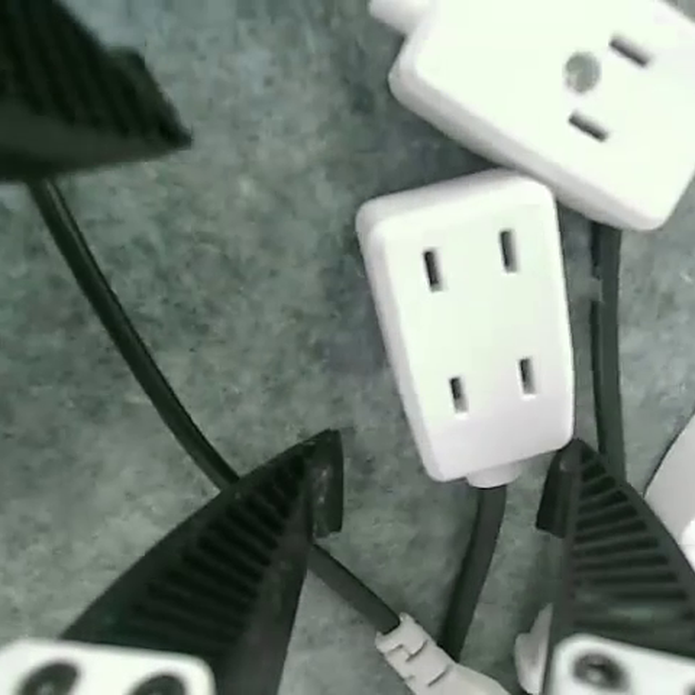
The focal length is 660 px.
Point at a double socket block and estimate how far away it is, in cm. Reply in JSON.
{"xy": [478, 317], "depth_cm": 11.3}
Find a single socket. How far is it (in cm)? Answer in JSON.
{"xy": [565, 89], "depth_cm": 10.4}
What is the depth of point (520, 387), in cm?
11.8
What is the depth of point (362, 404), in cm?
13.6
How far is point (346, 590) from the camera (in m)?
0.14
